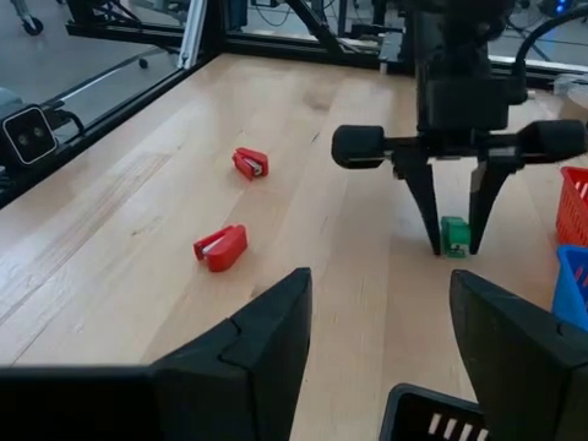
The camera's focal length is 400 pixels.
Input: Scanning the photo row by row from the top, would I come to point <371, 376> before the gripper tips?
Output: no
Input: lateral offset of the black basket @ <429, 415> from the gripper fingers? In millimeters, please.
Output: right: 25 mm
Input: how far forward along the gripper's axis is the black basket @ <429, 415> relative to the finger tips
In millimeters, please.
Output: around 34 mm
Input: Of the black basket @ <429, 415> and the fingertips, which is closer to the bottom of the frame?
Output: the black basket @ <429, 415>
